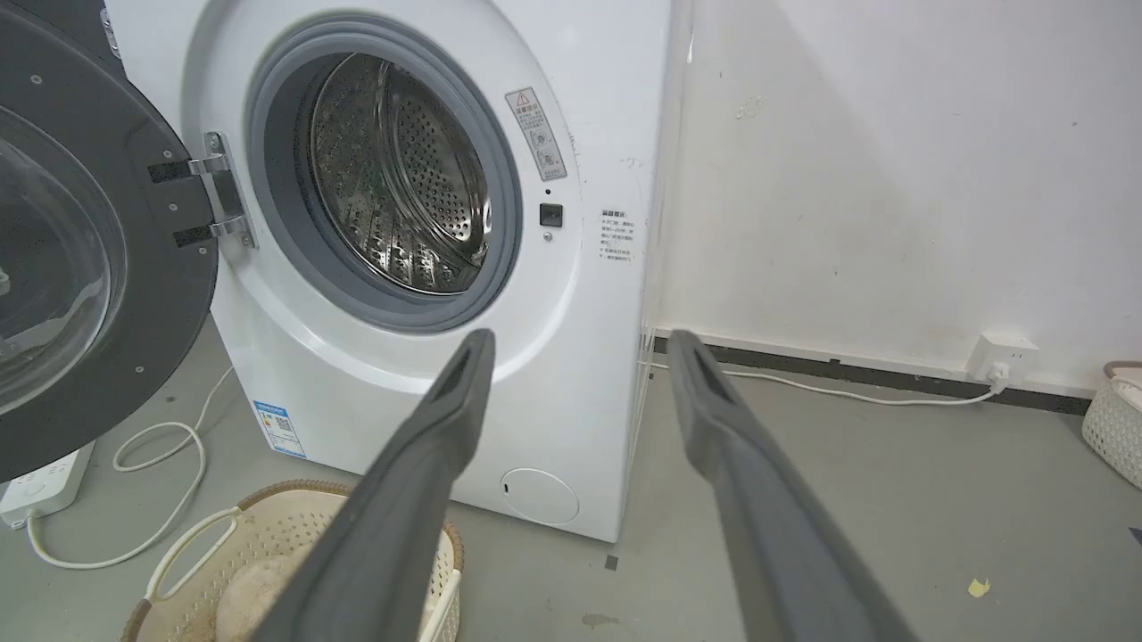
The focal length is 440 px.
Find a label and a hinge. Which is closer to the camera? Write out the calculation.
Label: pixel (521, 99), depth ≈ 38.3 cm
Hinge: pixel (211, 166), depth ≈ 49.7 cm
Compare the depths: 38.3 < 49.7
Closer: label
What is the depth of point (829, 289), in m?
0.893
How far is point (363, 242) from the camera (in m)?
0.634
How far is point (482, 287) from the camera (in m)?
0.483
